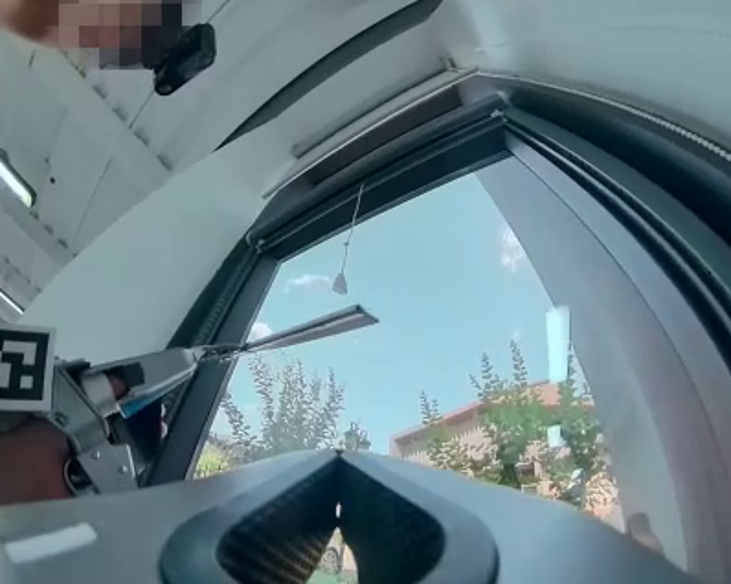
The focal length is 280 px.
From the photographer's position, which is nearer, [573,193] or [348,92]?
[573,193]

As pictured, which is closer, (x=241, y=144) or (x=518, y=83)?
(x=518, y=83)

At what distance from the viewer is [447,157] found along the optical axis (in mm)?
526

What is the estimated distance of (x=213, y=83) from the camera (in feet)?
4.01

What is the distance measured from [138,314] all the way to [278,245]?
1.228 feet

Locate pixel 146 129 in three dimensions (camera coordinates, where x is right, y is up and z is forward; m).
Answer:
(-1.388, 1.094, 1.371)

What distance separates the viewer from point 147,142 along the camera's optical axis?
56.39 inches

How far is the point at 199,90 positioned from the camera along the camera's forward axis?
48.98 inches

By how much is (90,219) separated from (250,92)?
2044 mm

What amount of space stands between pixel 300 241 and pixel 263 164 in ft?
1.50

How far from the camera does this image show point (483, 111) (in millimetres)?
469

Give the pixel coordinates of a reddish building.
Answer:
(460, 430)

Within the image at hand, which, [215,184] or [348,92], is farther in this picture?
[348,92]

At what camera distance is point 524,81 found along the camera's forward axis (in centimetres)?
39.0

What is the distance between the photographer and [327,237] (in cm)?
71.3

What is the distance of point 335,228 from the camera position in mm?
675

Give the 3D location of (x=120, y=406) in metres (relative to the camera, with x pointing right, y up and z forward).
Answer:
(-0.185, -0.084, 0.154)

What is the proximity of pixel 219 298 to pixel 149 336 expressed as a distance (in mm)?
172
